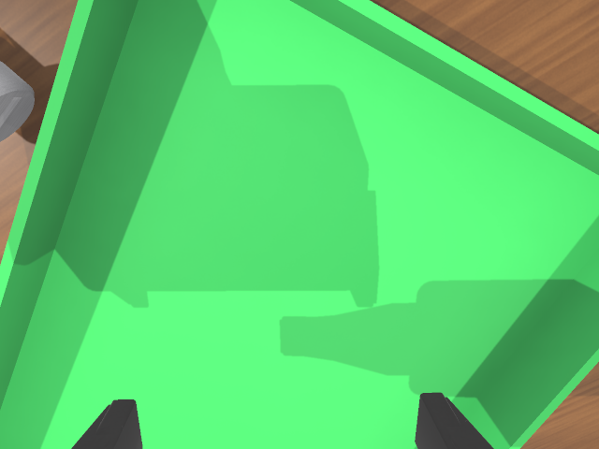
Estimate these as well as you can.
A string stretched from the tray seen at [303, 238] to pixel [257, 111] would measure five centimetres.
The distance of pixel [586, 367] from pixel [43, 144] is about twenty-one centimetres.
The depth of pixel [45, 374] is seventeen centimetres.
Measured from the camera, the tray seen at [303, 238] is fifteen centimetres away.
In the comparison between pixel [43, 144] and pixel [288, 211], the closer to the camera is pixel [43, 144].
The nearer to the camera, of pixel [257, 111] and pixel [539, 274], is pixel [257, 111].
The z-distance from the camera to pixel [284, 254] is sixteen centimetres.
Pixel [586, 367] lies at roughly fifteen centimetres from the camera.
